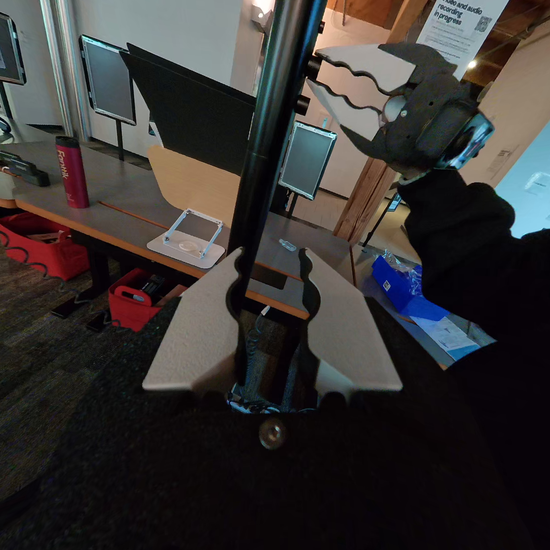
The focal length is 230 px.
- how far is the surface at (470, 326) from the surface at (88, 64) in real life
(in cm) A rough figure will do. Answer in a sentence.
- It's about 222 centimetres.
- What's the z-distance of the surface at (16, 347) from the camera? (in cm) A rough figure will do. Answer in a sentence.
- That's 108 centimetres.
- What's the range from the camera to the surface at (76, 435)? (in cm) A rough figure will do. Answer in a sentence.
- Its depth is about 5 centimetres.
- How far back from the lens is the surface at (367, 22)? (in cm) A rough figure will do. Tell me briefly.
- Around 438 centimetres.
